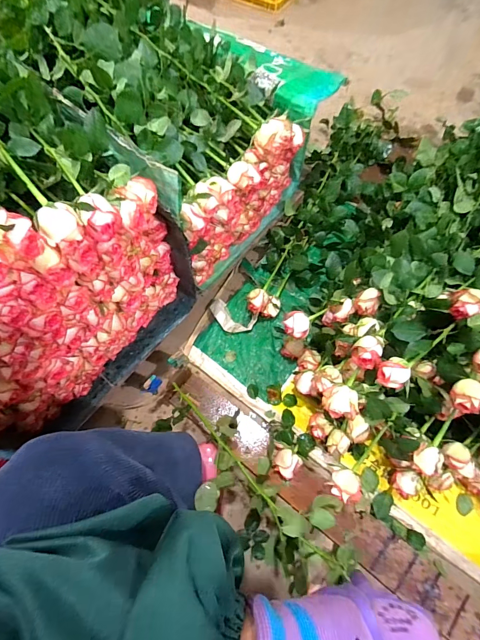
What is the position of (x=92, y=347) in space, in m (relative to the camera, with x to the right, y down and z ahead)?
(-0.246, 0.047, 0.547)

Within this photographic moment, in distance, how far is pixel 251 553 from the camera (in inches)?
22.88

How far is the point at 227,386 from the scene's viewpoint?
28.36 inches

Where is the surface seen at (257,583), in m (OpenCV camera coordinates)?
(0.032, 0.480, 0.563)

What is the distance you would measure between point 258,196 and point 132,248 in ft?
1.067

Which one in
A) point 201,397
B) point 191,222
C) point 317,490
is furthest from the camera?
point 201,397

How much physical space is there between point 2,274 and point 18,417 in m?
0.321

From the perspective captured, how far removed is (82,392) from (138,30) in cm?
68.0

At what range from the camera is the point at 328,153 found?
994 millimetres

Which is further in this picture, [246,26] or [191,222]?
[246,26]

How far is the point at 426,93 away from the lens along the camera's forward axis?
113.9 cm

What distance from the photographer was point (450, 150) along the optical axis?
2.438 ft

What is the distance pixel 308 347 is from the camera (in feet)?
2.392

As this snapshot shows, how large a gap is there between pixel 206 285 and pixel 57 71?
1.395 feet

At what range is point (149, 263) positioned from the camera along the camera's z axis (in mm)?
549

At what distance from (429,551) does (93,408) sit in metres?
0.686

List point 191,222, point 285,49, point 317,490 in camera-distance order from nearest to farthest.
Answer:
point 191,222
point 317,490
point 285,49

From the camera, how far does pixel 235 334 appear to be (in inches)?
30.30

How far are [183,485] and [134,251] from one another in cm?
35.9

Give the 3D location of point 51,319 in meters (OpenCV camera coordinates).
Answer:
(-0.247, 0.000, 0.432)

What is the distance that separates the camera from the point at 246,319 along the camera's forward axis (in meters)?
0.792

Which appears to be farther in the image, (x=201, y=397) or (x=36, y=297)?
(x=201, y=397)

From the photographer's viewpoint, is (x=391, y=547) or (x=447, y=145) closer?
(x=391, y=547)
